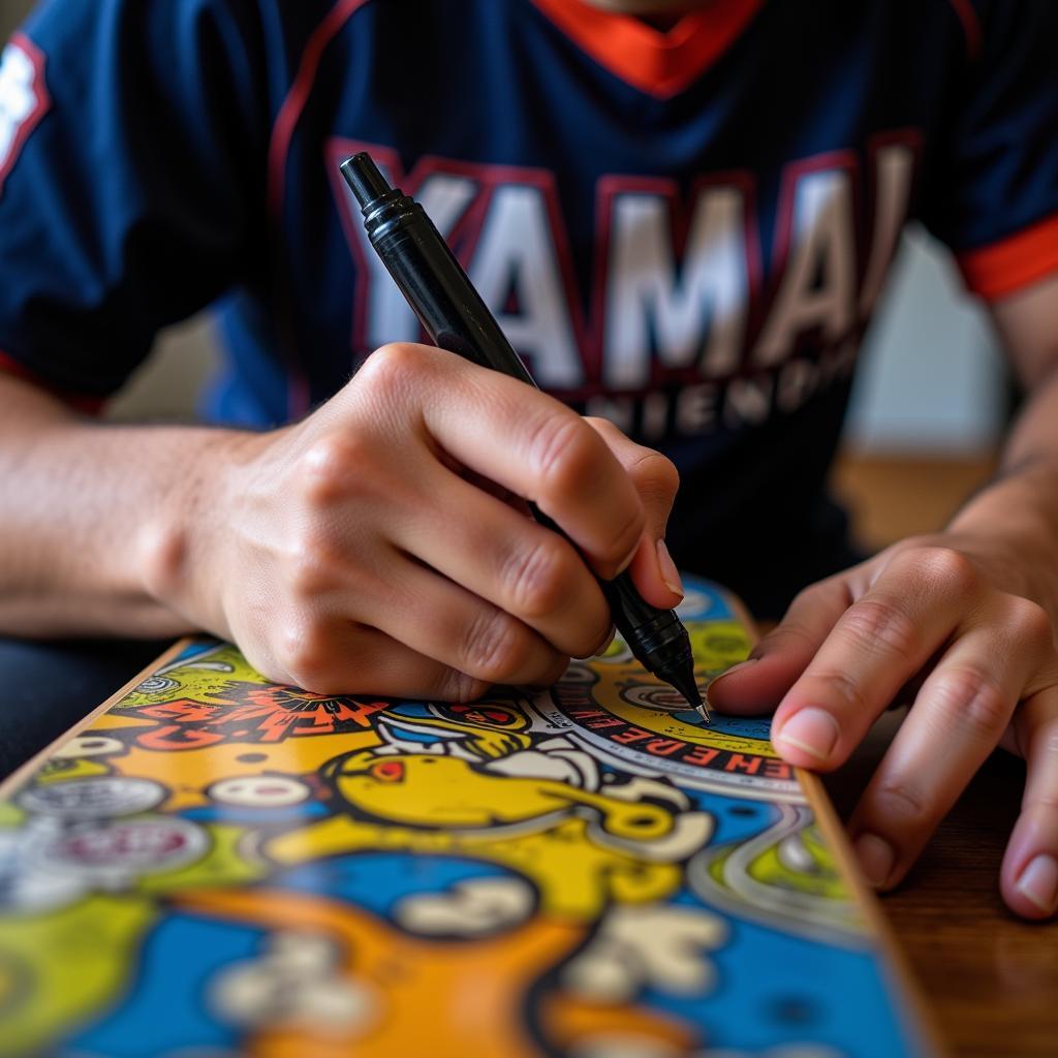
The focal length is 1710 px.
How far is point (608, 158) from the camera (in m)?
0.541
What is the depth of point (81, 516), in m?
0.443
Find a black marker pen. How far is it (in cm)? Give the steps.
Position in the image: (493, 348)
Endpoints: (353, 158), (705, 716)
Span in pixels = √((705 - 353)² + (716 - 158)²) = 660 px
Actual span ≈ 14.0 cm
Depth = focal length · actual span / span in pixels = 1710 · 14.0 / 660 = 36.3 cm
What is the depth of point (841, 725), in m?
0.341
